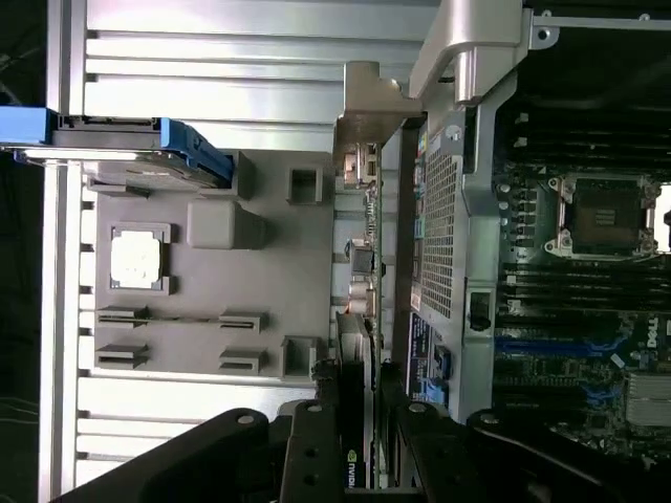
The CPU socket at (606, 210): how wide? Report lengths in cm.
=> 8.0 cm
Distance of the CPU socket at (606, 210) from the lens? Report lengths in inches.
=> 14.0 in
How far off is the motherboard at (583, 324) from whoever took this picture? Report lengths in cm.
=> 35.9 cm
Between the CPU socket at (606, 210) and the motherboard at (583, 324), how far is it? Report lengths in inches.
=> 4.0 in
